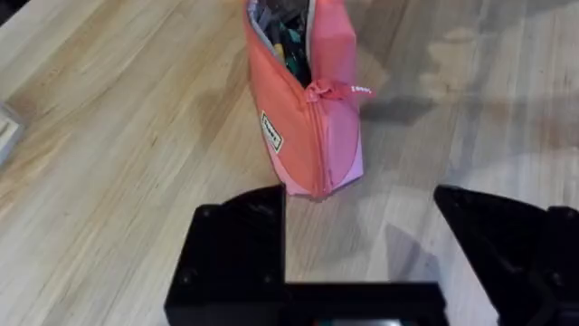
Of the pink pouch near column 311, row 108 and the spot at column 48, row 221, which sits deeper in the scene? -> I'd go with the spot at column 48, row 221.
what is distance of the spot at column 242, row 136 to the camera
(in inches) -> 13.4 in or so.
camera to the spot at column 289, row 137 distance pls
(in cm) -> Around 27.1 cm.
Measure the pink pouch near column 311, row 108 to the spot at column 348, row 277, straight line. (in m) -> Close to 0.147 m.
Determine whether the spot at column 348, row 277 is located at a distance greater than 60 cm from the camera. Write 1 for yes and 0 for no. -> 0
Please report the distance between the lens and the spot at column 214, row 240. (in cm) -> About 14.1 cm.
